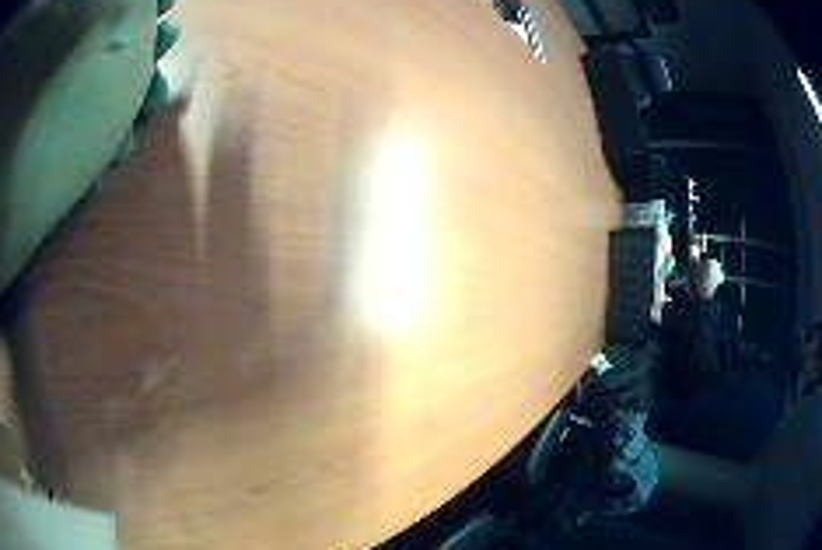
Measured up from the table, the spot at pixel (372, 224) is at 0 millimeters.
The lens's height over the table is 128 millimeters.
